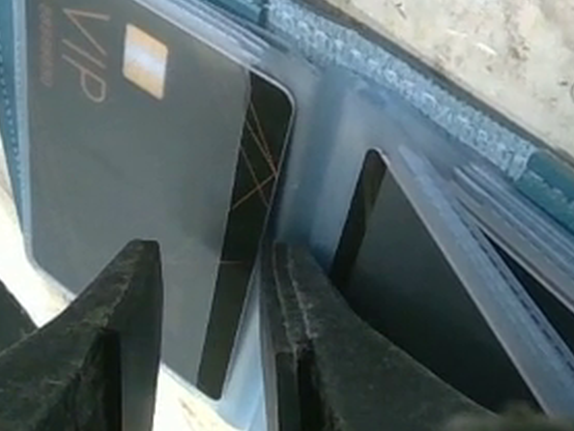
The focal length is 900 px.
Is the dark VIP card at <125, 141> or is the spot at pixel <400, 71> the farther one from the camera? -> The dark VIP card at <125, 141> is deeper.
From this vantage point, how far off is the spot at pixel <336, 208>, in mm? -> The depth is 131 mm.
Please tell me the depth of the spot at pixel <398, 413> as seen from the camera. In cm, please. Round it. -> It's roughly 8 cm from the lens.
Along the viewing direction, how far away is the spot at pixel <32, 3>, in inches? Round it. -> The depth is 6 in.
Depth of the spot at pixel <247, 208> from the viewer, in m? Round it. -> The depth is 0.14 m.
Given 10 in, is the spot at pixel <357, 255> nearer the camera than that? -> yes
